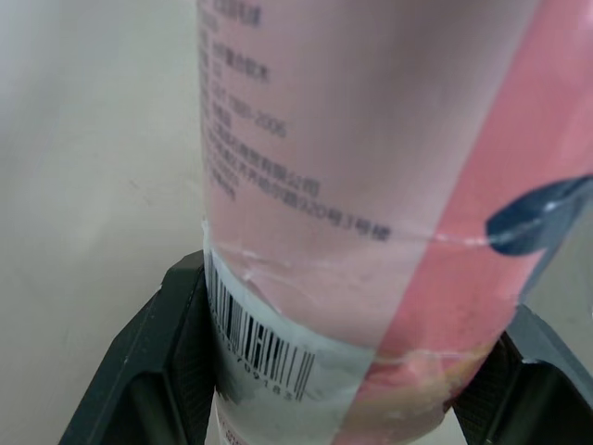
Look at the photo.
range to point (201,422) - 7.0 cm.
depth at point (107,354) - 6.0 cm.
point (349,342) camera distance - 5.4 cm.
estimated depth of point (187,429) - 6.3 cm.
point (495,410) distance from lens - 6.3 cm.
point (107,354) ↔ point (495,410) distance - 6.8 cm.
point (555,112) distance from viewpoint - 4.4 cm.
